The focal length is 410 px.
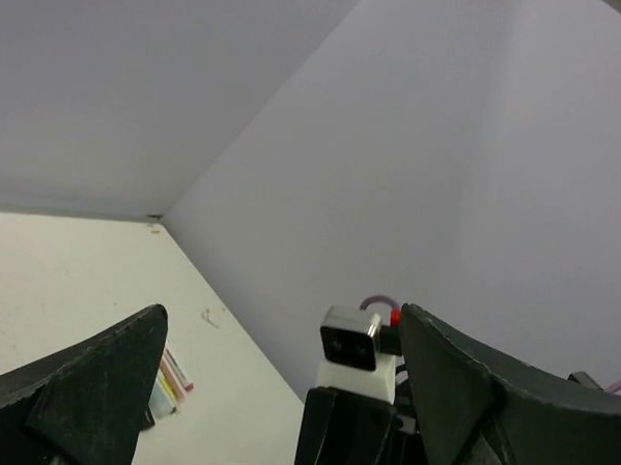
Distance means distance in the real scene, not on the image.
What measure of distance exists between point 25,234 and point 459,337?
65.6 centimetres

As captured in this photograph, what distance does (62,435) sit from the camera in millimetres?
80

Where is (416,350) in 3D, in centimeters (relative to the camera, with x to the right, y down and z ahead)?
(3.3, 3.7, 12.6)

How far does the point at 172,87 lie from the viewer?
2.231 feet

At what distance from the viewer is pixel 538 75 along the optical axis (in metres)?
0.765

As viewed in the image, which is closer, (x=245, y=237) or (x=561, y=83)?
(x=561, y=83)

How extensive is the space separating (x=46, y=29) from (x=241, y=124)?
47.0cm

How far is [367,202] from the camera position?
850 mm

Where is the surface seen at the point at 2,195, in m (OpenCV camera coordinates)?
(-0.460, -0.056, 0.598)

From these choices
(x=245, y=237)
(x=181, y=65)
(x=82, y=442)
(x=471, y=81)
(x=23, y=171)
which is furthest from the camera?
(x=245, y=237)

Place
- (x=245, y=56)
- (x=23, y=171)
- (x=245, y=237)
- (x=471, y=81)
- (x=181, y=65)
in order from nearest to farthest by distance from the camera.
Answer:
(x=23, y=171), (x=181, y=65), (x=245, y=56), (x=471, y=81), (x=245, y=237)

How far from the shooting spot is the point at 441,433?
103 mm

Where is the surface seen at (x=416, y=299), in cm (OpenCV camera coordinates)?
(21.3, 13.6, 81.2)

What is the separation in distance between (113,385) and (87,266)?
60.8 centimetres

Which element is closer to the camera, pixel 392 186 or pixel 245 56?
pixel 245 56

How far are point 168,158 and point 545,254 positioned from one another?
75.6cm

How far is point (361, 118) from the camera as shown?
0.862 metres

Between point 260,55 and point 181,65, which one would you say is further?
point 260,55

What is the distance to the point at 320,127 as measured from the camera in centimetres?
88.7

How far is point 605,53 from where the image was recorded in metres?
0.734

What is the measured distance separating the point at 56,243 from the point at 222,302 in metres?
0.357

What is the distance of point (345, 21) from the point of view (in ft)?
2.886

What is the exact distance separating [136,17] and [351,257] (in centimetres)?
56.2
